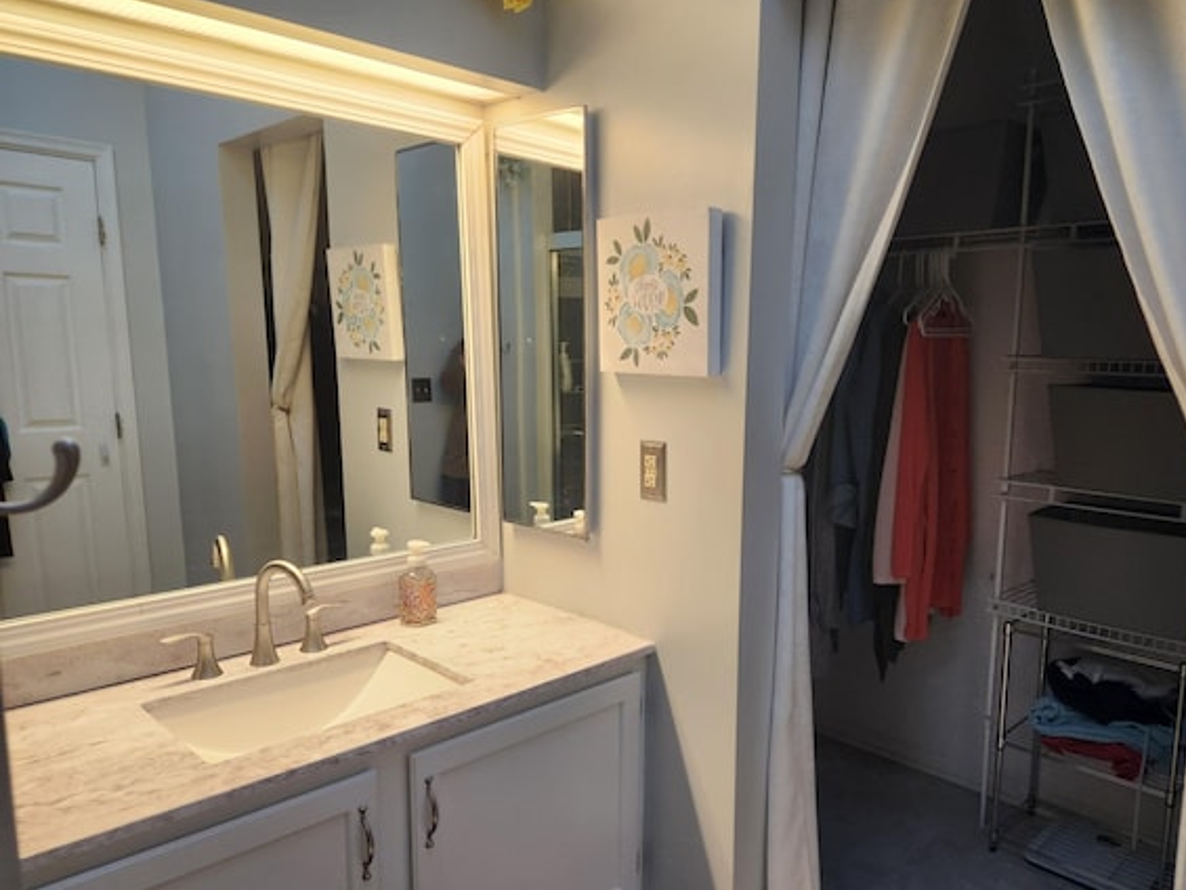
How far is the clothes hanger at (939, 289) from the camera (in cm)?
271.7
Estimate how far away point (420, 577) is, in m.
2.154
